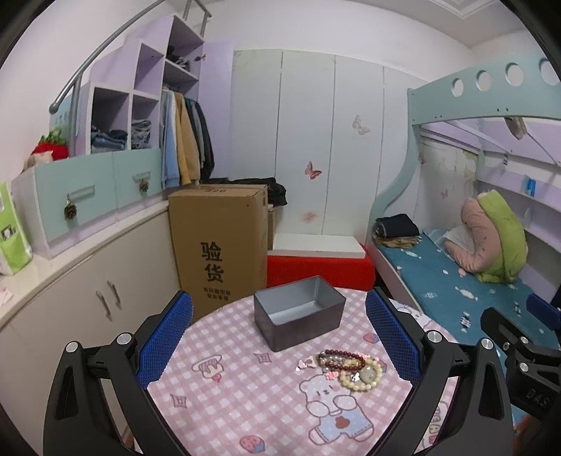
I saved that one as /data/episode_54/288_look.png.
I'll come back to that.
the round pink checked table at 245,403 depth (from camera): 23 cm.
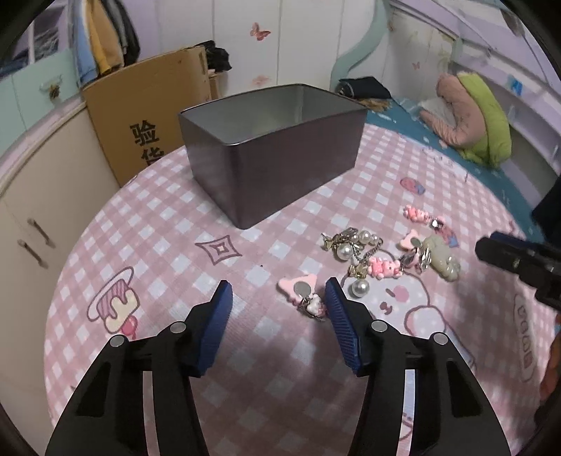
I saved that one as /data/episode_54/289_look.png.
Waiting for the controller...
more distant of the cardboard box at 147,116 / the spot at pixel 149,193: The cardboard box at 147,116.
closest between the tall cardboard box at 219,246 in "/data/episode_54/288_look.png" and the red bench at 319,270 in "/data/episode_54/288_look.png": The tall cardboard box.
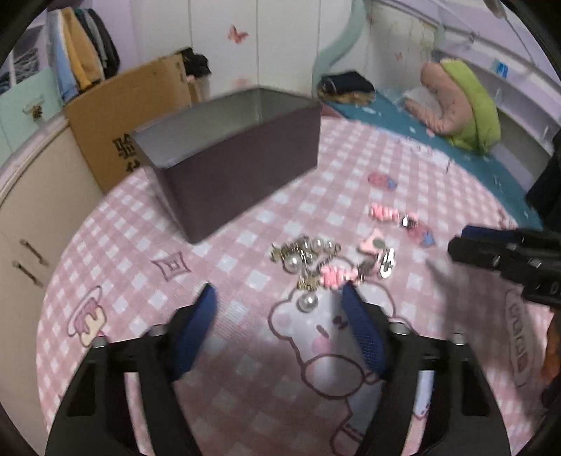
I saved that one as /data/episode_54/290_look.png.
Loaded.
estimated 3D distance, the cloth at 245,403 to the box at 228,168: 14 cm.
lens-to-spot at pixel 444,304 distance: 11 cm.
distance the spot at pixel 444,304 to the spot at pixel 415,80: 208 cm.
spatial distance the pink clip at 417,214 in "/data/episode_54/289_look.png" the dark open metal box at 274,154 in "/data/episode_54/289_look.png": 14 cm.
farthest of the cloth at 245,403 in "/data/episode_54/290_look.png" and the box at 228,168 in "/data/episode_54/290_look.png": The box.
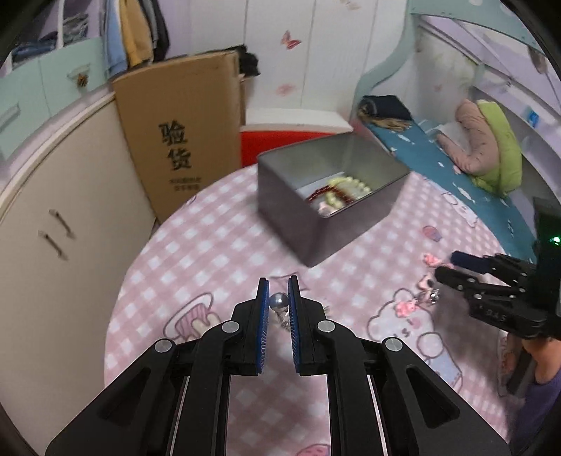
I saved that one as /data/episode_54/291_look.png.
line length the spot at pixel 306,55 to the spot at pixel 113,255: 149 cm.
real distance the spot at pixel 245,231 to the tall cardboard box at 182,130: 67 cm.
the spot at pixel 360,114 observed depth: 122 cm.
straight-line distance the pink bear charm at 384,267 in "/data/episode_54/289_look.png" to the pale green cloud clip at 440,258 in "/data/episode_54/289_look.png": 6 cm.
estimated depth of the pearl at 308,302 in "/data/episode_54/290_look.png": 12 cm.
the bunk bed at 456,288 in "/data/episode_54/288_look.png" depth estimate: 89 cm.
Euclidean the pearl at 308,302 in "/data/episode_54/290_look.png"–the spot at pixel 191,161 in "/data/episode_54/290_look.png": 11 cm.
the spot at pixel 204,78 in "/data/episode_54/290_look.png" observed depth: 104 cm.
